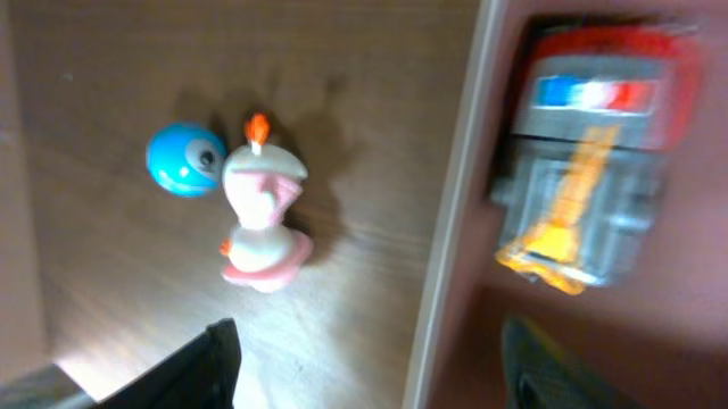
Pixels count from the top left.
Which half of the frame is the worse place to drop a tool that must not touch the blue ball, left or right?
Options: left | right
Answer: left
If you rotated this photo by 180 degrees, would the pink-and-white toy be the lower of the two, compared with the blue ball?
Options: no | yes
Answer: no
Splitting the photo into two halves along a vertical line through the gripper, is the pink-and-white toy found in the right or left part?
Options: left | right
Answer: left
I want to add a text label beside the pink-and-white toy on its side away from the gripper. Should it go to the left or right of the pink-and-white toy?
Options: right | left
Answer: left
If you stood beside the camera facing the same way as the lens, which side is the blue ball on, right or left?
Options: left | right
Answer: left
